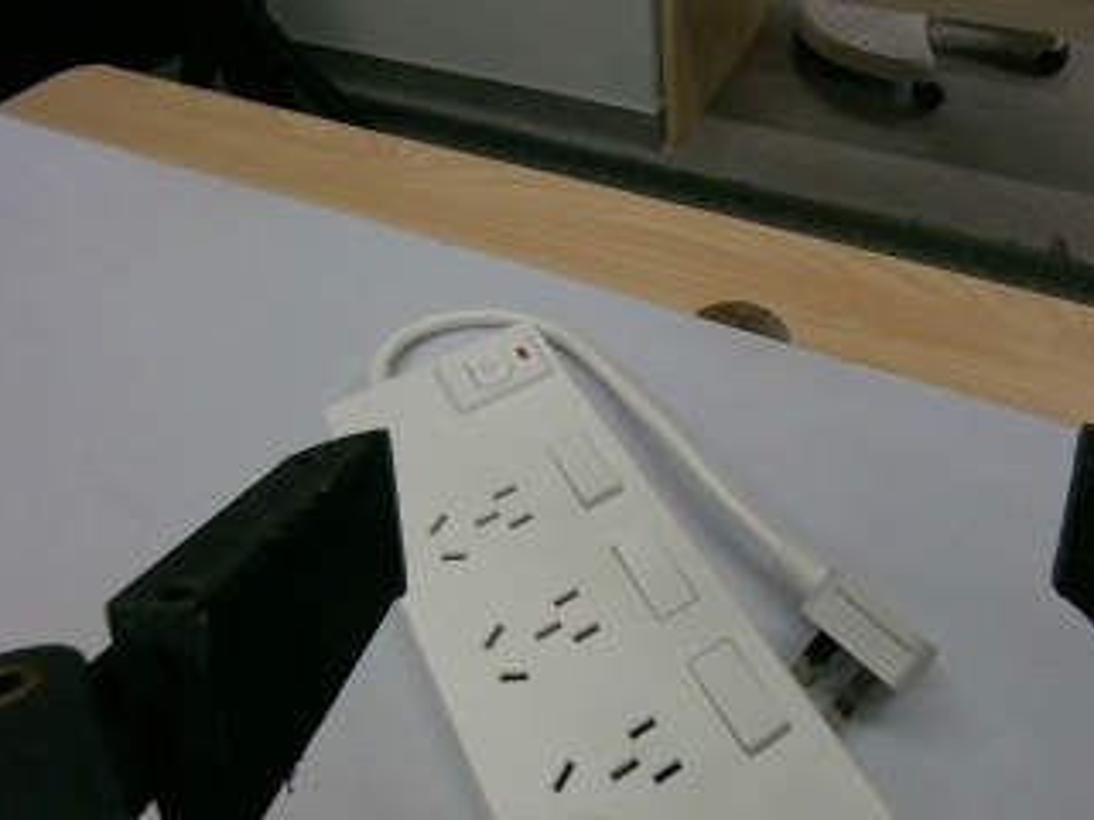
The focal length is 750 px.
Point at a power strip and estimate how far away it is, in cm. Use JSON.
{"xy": [623, 698], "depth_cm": 20.1}
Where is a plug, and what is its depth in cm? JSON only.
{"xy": [866, 633], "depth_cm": 20.1}
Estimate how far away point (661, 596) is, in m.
0.219
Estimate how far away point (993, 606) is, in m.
0.240
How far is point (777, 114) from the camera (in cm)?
163.3
